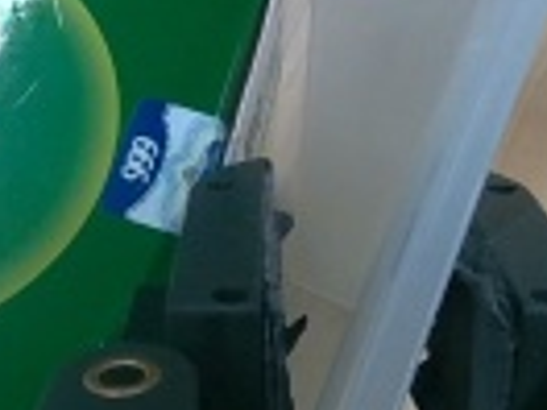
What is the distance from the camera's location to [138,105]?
0.106 metres

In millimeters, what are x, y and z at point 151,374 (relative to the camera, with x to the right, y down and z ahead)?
(-10, 14, 71)

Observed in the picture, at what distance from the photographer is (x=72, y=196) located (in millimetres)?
100

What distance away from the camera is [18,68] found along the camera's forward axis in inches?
4.19

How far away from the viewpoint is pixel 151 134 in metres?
0.104

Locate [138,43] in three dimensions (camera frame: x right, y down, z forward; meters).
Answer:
(-0.016, -0.019, 0.109)

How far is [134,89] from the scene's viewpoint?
10.7 centimetres

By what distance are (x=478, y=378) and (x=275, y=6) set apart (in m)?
0.057

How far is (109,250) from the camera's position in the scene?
9.8cm

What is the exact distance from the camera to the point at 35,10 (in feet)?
0.361

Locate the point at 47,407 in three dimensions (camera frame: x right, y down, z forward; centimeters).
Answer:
(-1.7, 1.5, 6.7)

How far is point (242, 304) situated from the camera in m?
0.074

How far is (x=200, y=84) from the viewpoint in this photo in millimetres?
108
